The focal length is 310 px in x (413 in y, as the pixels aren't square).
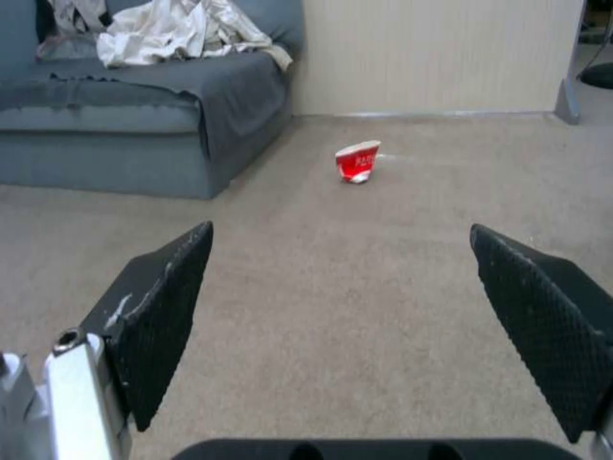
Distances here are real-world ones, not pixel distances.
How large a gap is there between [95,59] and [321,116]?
1.00 meters

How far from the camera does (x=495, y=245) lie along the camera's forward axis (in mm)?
102

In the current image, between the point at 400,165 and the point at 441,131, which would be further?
the point at 441,131

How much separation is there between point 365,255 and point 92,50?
1523 millimetres

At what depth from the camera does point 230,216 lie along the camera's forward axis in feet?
2.89

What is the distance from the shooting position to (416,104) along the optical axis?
4.706 feet

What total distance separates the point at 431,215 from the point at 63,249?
981 millimetres

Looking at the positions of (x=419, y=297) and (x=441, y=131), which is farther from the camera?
(x=441, y=131)

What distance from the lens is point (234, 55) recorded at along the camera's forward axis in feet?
3.71

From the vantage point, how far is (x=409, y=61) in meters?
1.38

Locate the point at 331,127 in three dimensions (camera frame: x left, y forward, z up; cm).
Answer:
(-11.3, 140.2, 35.5)

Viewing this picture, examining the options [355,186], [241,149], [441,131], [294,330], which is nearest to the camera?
[294,330]

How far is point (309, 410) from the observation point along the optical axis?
0.44m

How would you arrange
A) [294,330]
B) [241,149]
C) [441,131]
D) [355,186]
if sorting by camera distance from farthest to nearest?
1. [441,131]
2. [241,149]
3. [355,186]
4. [294,330]

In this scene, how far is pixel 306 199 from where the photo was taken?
91.7 centimetres

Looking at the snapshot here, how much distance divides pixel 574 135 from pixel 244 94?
1.20 m

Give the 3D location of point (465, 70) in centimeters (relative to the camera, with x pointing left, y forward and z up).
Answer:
(-68.6, 134.1, 52.7)

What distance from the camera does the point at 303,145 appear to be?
1.25 meters

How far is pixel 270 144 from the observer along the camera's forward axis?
1299 millimetres

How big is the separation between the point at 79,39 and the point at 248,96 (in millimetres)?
1016

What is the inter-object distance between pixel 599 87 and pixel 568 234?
1.32 meters

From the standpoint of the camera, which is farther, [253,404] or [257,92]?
[257,92]

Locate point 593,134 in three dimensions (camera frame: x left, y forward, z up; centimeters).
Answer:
(-105.3, 113.9, 27.3)
